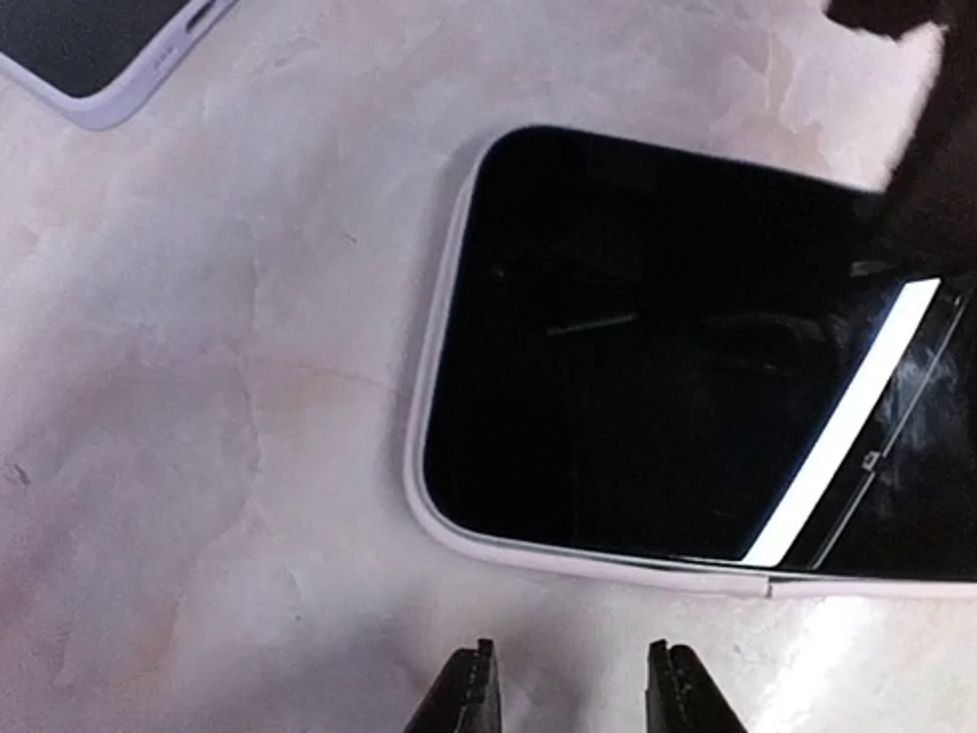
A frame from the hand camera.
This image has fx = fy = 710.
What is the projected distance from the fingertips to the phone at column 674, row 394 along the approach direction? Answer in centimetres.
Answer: about 4.2 cm
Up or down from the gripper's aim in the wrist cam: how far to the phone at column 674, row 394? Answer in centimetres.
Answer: up: 2.3 cm
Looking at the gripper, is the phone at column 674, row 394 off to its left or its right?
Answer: right
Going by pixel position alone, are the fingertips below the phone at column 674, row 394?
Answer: yes
